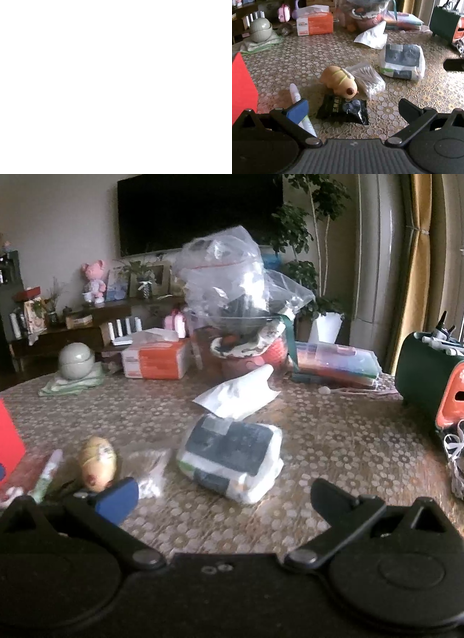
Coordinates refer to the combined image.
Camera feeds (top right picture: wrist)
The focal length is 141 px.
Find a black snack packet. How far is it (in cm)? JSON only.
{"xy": [343, 111], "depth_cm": 20.8}
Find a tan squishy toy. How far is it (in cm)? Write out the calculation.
Position in the image: (339, 81)
Edges: (325, 68), (355, 95)
Apparent size = sqrt((355 - 325)**2 + (95 - 68)**2) = 40 px
Physical size ~ 7.4 cm
Distance from the camera = focal length * physical size / apparent size = 141 * 7.4 / 40 = 26.1 cm
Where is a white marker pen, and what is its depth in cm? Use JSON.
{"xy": [295, 92], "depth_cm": 24.4}
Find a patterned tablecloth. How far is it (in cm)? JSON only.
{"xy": [302, 59], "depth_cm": 35.8}
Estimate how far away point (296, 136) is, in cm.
6.2
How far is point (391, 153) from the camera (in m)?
0.051
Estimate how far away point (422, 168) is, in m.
0.039
